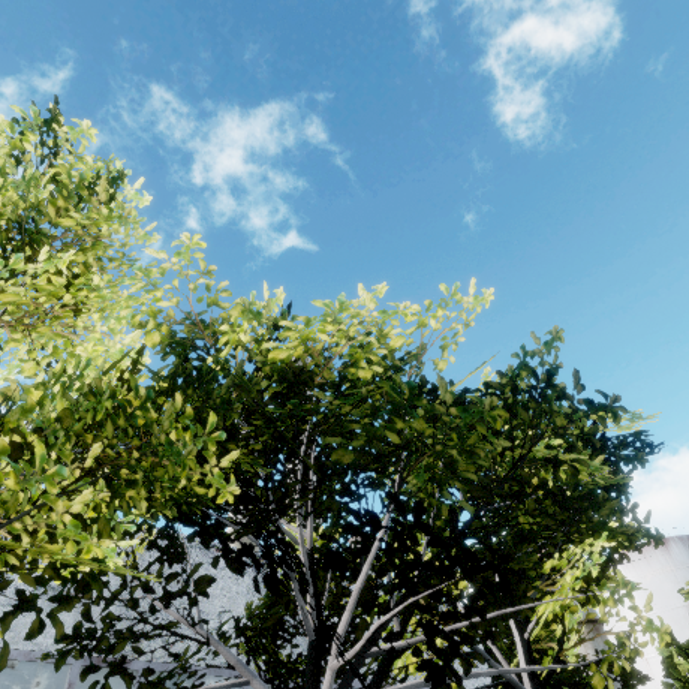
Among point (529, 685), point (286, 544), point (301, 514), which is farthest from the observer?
point (529, 685)

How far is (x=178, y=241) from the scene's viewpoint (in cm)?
545

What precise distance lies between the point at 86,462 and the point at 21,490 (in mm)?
482

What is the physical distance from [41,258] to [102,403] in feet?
5.03

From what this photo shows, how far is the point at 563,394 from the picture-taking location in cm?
577

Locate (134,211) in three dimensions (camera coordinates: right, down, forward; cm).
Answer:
(-219, -136, 503)

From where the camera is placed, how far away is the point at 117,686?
60.9 feet

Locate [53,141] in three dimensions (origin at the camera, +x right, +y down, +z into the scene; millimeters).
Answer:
(-3608, -2493, 6025)

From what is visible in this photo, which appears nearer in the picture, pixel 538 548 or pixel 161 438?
pixel 161 438

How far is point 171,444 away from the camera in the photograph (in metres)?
3.53

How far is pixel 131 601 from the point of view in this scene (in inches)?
231

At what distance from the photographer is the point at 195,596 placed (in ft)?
20.0

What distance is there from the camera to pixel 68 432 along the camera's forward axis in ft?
12.6

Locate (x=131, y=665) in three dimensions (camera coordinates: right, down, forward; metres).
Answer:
(-4.34, 6.56, 9.61)

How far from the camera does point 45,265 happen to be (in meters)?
4.44

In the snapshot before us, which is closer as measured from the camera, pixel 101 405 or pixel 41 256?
pixel 101 405

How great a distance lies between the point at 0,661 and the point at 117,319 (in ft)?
12.5

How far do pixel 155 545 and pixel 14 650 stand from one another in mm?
3926

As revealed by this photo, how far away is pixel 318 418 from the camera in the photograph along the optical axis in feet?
18.3

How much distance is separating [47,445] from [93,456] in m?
0.38

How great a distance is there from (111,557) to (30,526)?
158cm

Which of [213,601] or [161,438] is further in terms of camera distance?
[213,601]

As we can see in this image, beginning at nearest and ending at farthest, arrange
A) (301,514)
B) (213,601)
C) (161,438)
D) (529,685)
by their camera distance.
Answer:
(161,438) < (301,514) < (529,685) < (213,601)
